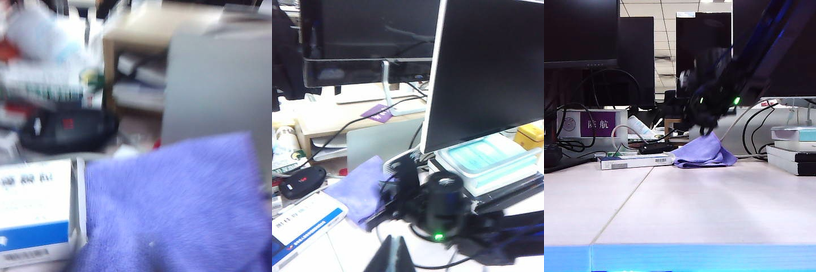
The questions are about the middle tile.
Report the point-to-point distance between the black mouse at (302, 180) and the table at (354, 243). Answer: 8.3 inches.
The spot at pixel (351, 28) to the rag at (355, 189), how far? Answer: 17.3 inches.
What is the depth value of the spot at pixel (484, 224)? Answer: 15.2 inches.
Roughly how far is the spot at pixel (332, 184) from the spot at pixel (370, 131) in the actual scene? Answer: 6.7 inches.
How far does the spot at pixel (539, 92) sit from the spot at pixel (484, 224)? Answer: 18.4 inches.
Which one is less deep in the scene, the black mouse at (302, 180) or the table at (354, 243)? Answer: The table.
